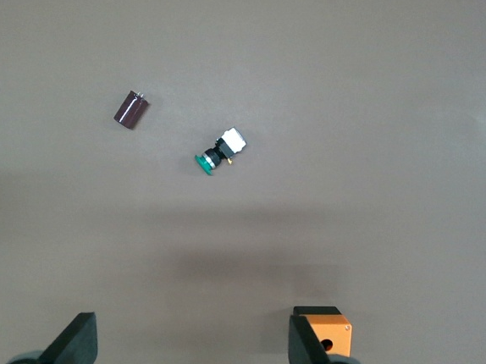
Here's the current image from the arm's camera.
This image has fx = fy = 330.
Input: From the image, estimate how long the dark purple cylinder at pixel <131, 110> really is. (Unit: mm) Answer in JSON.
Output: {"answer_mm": 55}
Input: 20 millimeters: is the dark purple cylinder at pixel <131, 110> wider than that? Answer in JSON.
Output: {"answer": true}
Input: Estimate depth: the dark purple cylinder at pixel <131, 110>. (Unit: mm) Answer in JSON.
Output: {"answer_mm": 495}
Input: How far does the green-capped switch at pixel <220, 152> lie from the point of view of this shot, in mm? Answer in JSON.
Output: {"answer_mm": 506}
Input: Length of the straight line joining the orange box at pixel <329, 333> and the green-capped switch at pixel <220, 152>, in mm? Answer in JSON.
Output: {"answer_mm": 327}
